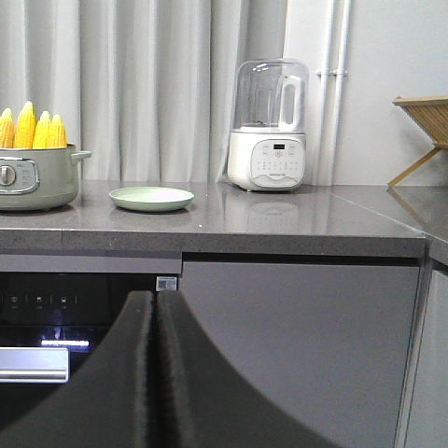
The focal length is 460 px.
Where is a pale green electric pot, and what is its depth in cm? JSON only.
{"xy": [18, 177], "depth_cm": 91.8}
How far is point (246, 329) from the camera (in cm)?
91.2
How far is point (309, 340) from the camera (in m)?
0.920
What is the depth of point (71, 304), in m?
0.898
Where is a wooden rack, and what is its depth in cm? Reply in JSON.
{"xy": [429, 121], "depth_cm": 132.5}
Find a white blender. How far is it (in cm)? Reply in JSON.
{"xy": [266, 125], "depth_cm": 133.0}
